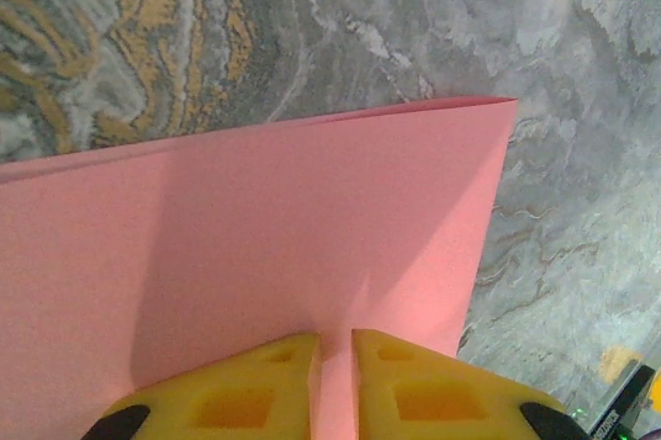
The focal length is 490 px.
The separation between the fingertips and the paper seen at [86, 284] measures 5.1 centimeters.
